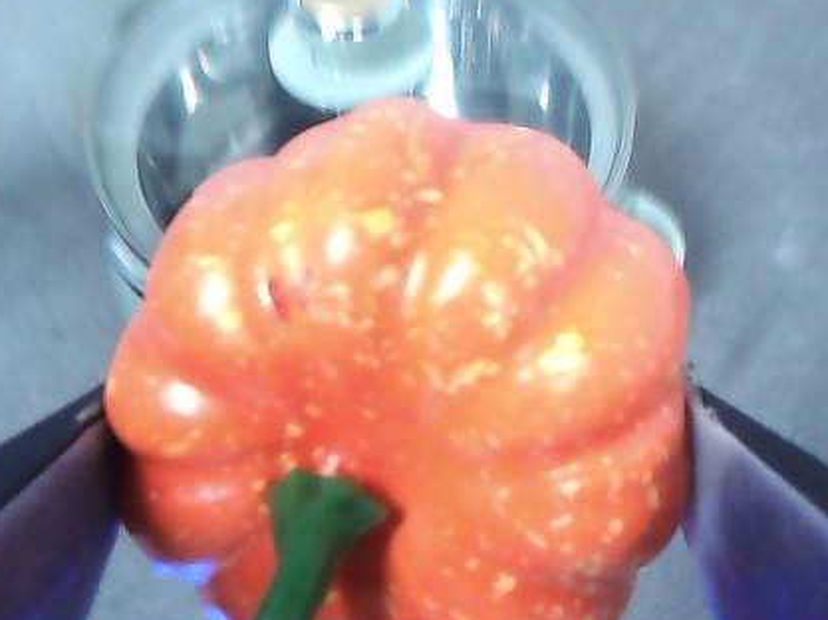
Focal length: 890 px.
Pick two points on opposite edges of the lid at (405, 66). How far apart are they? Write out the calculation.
Actual span ~ 24.0 cm
Edge pixels: (94, 115), (600, 36)
Span in the image = sqrt((600 - 94)**2 + (115 - 36)**2) = 512 px
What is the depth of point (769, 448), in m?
0.11
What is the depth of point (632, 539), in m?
0.11
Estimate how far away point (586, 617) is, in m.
0.11
